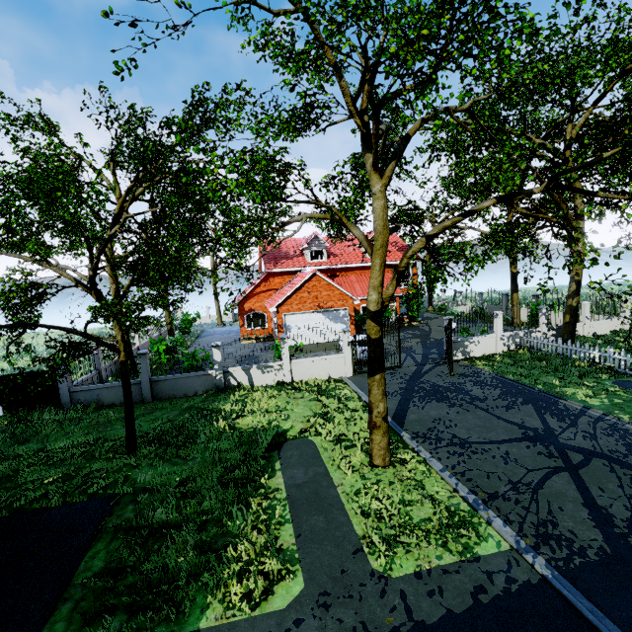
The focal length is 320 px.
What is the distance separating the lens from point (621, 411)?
36.0 ft

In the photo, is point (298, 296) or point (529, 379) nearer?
point (529, 379)

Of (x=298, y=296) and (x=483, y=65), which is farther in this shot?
(x=298, y=296)

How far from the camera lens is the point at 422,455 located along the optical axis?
918 centimetres

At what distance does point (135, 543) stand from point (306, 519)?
3.53 metres

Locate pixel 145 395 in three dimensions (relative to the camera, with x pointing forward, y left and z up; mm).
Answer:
(14727, 7939, -3705)

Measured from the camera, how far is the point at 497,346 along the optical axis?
18.9 metres

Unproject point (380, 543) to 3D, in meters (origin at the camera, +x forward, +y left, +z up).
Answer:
(6.09, -1.25, -4.39)

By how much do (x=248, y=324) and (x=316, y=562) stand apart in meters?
24.2

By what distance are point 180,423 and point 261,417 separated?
3.08 meters

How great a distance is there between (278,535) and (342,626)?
213cm

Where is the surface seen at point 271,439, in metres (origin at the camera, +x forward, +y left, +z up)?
(10.54, 1.50, -4.13)

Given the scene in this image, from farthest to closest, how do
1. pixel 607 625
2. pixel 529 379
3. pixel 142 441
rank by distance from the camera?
pixel 529 379
pixel 142 441
pixel 607 625

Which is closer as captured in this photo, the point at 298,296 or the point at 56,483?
the point at 56,483

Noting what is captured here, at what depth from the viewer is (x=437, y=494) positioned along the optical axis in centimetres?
760

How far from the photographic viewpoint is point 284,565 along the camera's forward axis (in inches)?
231

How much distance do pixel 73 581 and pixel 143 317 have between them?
214 inches

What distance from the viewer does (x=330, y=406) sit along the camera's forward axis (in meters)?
12.9

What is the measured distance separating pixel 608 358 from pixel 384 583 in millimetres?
15751

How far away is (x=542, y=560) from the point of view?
5.77 meters

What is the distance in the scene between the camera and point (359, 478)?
827 cm

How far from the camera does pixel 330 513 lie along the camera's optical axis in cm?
706

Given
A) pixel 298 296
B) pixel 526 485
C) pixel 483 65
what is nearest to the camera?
pixel 483 65
